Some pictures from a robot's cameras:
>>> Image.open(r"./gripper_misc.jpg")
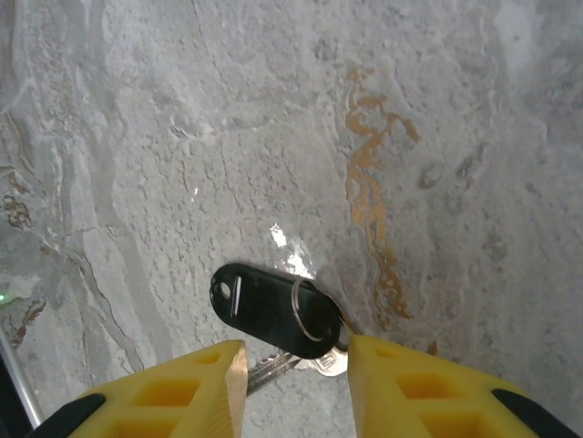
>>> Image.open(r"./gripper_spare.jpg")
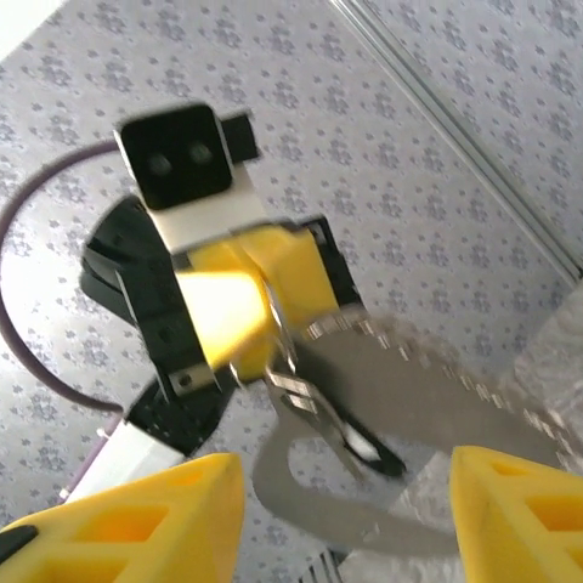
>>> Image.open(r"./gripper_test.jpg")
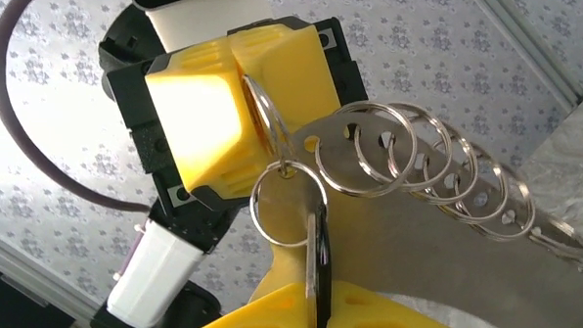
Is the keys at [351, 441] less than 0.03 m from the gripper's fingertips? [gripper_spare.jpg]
No
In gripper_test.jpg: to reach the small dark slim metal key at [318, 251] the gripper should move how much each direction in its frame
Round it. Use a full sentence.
The three-part move needed to put the fingertips on the small dark slim metal key at [318, 251] is 0.00 m left, 0.02 m up and 0.00 m back.
